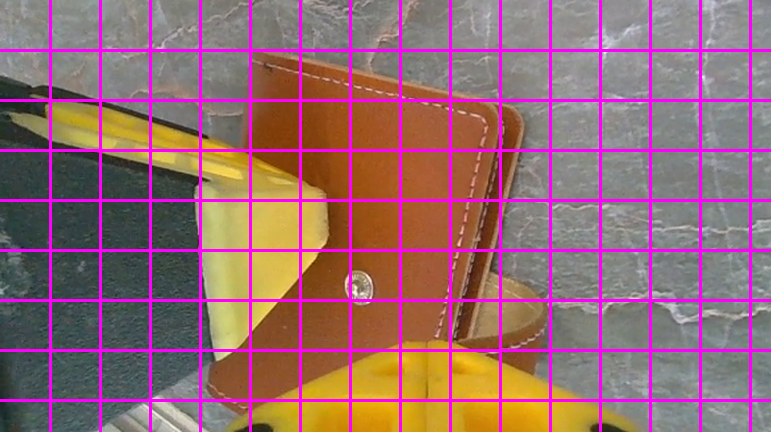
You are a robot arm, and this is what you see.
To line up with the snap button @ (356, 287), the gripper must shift left.
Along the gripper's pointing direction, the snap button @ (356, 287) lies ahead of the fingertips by 3.8 cm.
